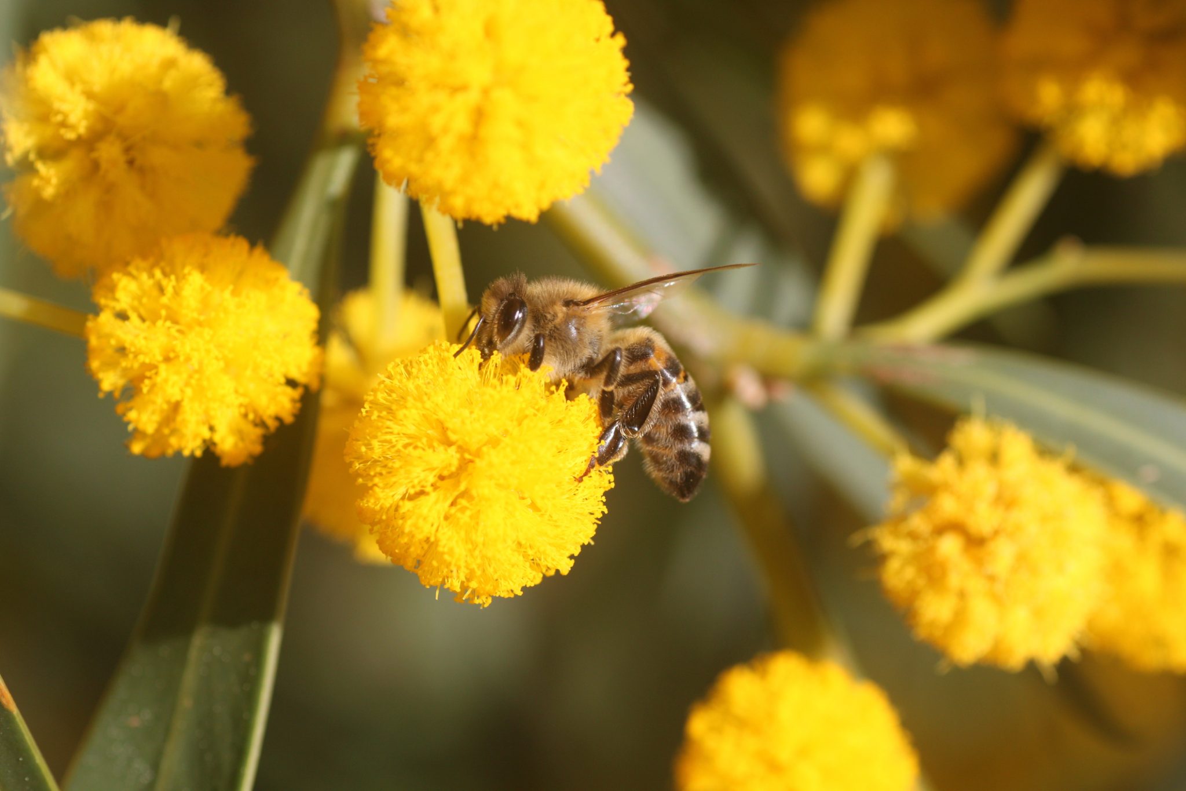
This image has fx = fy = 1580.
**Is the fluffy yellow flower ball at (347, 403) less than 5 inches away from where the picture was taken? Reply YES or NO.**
YES

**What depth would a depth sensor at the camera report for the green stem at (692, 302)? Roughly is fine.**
approximately 3 inches

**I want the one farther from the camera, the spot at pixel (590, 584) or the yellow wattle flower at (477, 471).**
the spot at pixel (590, 584)

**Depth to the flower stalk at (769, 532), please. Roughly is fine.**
approximately 3 inches

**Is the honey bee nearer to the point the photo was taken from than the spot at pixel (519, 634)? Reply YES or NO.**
YES

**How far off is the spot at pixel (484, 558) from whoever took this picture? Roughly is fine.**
approximately 2 inches

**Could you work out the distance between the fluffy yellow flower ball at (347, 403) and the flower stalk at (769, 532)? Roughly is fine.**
approximately 1 inch

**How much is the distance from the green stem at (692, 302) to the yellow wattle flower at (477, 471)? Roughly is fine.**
approximately 1 inch

